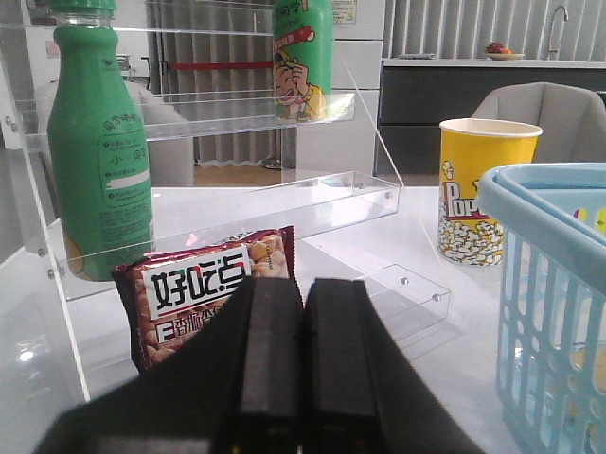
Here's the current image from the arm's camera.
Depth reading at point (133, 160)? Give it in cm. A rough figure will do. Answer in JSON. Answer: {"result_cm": 34}
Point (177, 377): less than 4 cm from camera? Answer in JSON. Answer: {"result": false}
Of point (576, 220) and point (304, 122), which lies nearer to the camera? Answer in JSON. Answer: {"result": "point (576, 220)"}
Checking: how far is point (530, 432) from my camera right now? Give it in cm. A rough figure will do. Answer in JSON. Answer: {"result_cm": 31}
